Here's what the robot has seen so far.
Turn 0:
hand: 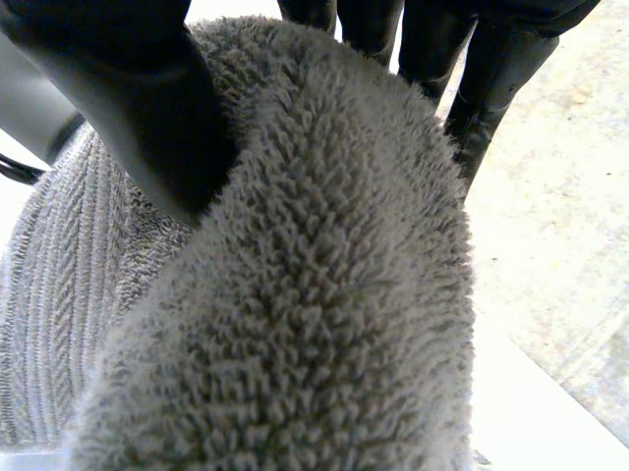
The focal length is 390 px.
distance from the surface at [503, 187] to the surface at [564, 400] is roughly 377 millimetres
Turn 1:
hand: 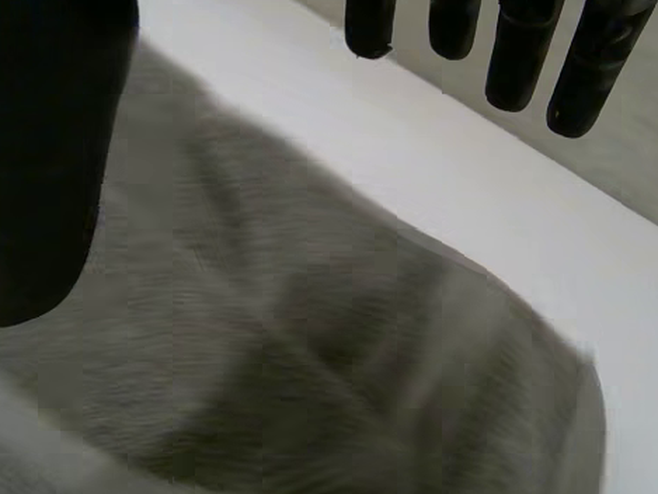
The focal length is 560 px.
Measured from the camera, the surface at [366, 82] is 621 millimetres away.
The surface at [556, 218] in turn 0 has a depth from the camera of 654 millimetres.
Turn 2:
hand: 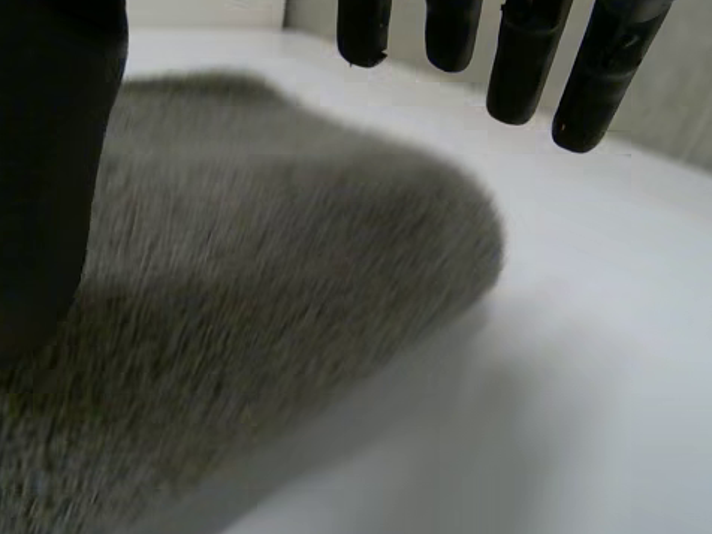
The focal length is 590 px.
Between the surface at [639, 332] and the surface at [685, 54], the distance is 374 millimetres.
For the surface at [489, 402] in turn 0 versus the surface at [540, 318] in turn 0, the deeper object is the surface at [540, 318] in turn 0.
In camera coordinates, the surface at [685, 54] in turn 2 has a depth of 547 millimetres.
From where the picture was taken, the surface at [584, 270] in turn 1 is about 469 millimetres away.
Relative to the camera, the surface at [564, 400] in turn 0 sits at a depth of 575 millimetres.
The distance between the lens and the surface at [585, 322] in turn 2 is 298 millimetres.
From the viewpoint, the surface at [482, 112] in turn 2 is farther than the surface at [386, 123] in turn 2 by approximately 82 millimetres.
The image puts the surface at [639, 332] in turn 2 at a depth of 299 millimetres.
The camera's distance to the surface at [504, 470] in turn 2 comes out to 204 millimetres.
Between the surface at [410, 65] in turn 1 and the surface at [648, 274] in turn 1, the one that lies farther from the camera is the surface at [410, 65] in turn 1.
